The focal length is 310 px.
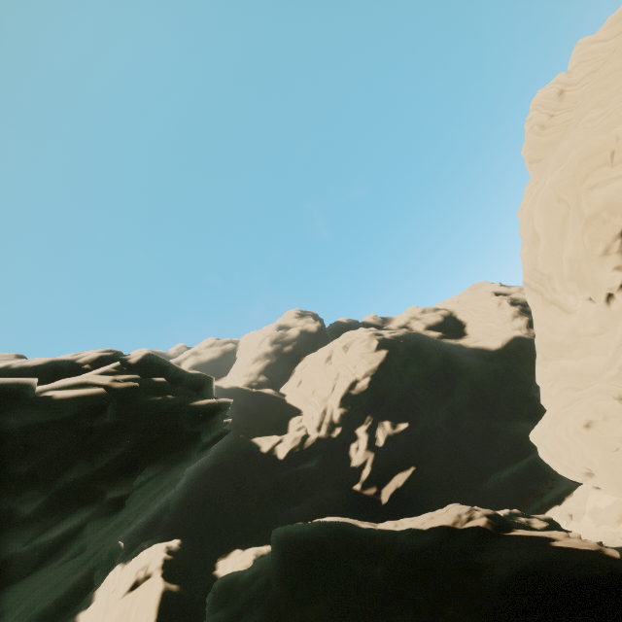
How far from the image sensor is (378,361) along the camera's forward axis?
55.7 meters

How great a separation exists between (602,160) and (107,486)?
31.7 m

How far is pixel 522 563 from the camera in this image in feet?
35.6

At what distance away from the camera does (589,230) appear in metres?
22.0

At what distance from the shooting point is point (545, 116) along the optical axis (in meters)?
34.1

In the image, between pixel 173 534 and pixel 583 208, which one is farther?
pixel 173 534

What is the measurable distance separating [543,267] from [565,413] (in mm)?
12250

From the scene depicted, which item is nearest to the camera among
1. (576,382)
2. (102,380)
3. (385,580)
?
(102,380)

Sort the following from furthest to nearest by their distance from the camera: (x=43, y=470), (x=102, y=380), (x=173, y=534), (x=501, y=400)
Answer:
(x=501, y=400)
(x=173, y=534)
(x=102, y=380)
(x=43, y=470)

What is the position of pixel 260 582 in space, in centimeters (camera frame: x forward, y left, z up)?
(1495, 241, -1305)

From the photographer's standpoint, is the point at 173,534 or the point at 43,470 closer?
the point at 43,470

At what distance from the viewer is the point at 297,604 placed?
43.2 ft

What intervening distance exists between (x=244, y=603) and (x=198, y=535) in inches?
1096

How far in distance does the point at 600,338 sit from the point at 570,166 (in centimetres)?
1350

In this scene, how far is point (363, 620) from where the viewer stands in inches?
464

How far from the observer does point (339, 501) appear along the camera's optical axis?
4188 cm

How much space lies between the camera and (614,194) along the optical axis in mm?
20453

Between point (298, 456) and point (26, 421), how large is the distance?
155 feet

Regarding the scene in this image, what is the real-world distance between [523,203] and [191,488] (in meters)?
54.6

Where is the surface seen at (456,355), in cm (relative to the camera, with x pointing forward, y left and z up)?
(6500, -3037, -924)

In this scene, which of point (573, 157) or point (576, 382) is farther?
point (576, 382)

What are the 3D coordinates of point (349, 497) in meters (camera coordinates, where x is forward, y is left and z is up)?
(42.75, -5.28, -25.58)

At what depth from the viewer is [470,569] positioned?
12.0m
